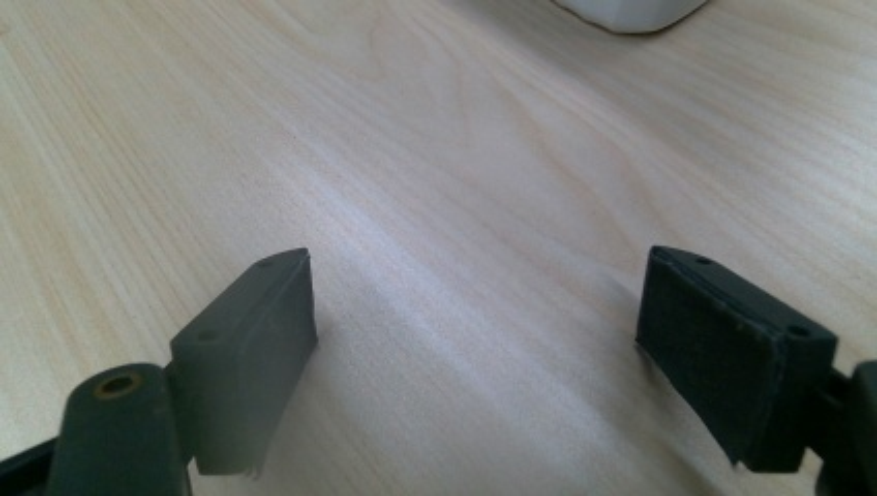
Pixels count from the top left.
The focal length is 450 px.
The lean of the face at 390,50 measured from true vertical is 90°.
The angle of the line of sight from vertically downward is 28°.
